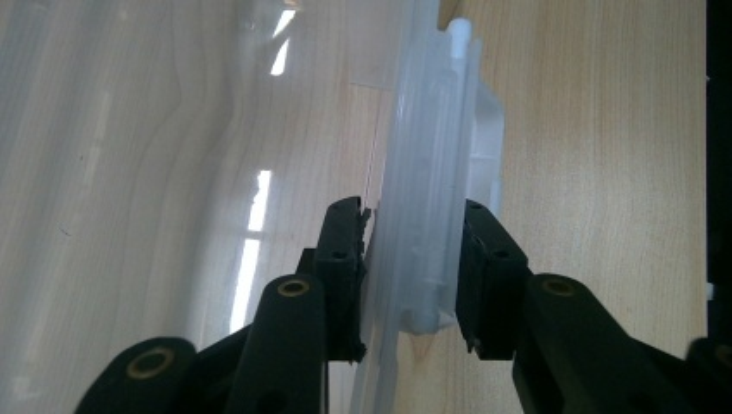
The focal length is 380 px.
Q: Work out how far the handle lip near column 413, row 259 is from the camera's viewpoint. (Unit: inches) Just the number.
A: 2.9
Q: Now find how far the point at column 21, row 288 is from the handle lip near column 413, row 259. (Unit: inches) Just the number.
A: 6.9
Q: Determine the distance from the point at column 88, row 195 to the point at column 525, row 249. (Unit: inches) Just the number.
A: 7.6
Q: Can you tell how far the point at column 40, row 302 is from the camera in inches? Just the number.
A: 6.1
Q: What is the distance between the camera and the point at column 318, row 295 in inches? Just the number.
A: 2.6
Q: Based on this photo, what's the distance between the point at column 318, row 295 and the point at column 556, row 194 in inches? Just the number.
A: 5.7
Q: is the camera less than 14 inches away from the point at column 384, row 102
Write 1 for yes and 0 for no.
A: 1
